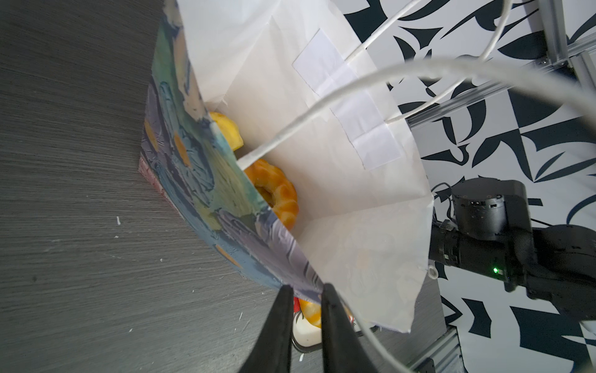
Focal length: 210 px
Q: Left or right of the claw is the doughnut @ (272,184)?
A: Going by the photo, left.
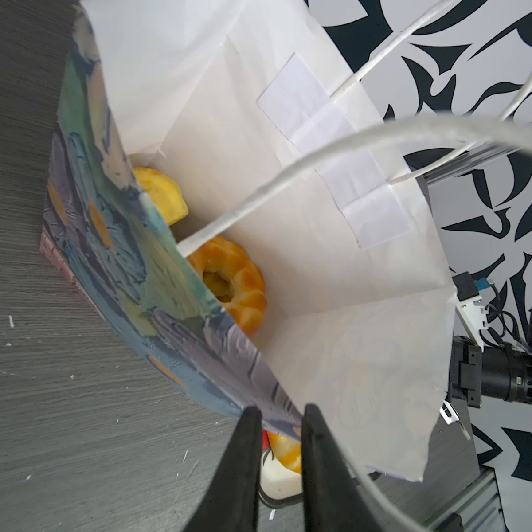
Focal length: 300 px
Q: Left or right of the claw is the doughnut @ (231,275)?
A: Going by the photo, left.
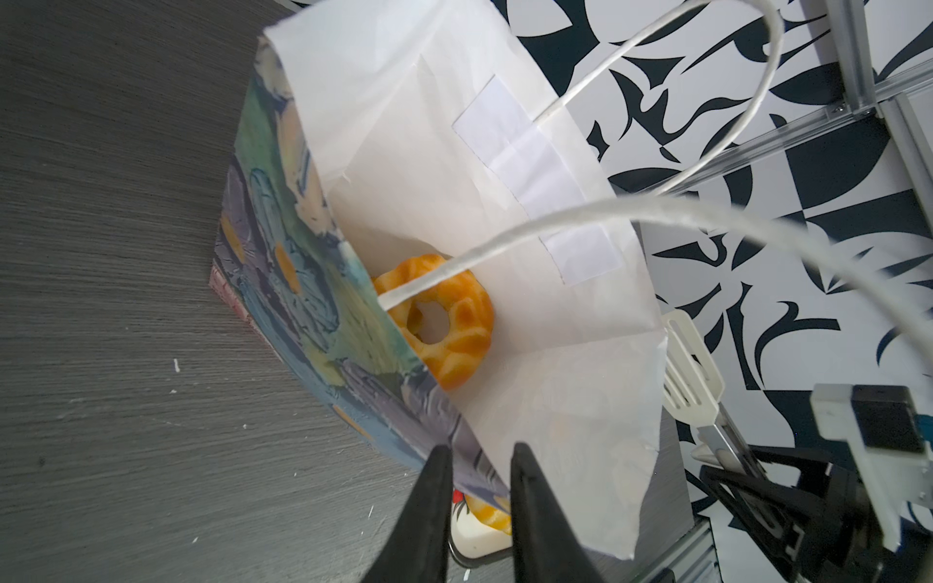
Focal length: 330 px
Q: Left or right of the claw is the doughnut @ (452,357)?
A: Going by the photo, left.
